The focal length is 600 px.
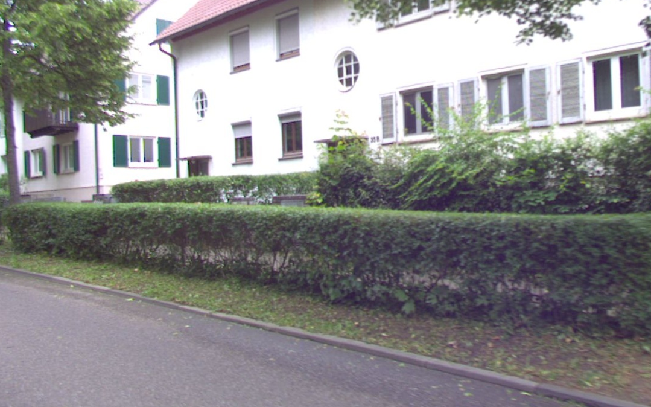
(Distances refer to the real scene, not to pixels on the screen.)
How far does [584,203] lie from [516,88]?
462cm

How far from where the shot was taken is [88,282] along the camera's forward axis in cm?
1019

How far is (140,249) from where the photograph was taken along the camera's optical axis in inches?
420

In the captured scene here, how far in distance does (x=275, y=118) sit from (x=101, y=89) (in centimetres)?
505

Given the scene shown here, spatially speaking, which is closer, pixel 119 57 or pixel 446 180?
pixel 446 180

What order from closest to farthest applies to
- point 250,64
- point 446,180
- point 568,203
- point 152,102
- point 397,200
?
point 568,203
point 446,180
point 397,200
point 250,64
point 152,102

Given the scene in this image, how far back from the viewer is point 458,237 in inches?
225

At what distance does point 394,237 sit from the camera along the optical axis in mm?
6201

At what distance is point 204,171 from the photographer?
70.6 ft

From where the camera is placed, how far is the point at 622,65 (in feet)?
34.7

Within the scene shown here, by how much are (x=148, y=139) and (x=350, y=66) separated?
50.2 feet

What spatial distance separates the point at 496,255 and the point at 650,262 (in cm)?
140

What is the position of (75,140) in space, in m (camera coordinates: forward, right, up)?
(29.14, -11.30, 2.83)

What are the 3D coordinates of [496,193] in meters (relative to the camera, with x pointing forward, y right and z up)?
(8.87, 2.59, 0.14)

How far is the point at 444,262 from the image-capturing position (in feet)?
20.2

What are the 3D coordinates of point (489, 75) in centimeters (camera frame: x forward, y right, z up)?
(1255, 352, 267)

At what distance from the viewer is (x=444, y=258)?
18.9ft

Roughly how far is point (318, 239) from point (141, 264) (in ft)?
15.7

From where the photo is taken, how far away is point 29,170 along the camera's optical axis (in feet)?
110

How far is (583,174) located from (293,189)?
8642 mm

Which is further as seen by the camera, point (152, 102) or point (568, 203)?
point (152, 102)

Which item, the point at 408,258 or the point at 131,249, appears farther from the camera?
the point at 131,249

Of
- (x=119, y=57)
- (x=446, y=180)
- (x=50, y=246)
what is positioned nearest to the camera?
(x=446, y=180)
